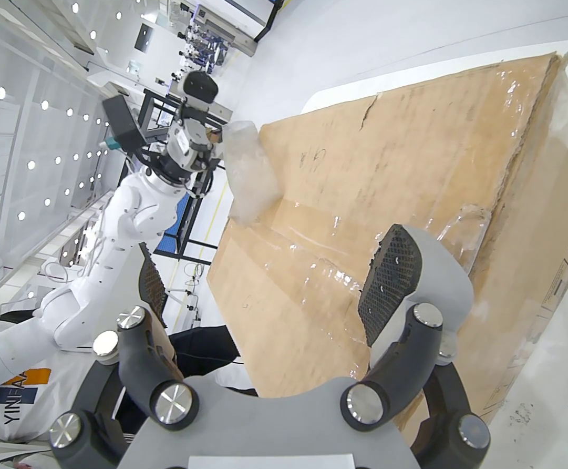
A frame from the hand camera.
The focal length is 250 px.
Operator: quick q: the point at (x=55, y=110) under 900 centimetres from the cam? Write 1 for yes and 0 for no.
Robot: 1
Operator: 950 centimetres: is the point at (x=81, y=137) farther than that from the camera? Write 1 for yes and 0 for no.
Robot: 0
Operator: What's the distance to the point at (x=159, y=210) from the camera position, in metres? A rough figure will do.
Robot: 0.43 metres, roughly.
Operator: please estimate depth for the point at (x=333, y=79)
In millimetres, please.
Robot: Maybe 1800 millimetres.
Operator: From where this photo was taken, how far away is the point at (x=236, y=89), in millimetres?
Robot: That's 4226 millimetres.
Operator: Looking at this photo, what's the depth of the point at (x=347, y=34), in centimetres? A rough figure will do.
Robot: I'd say 181 centimetres.
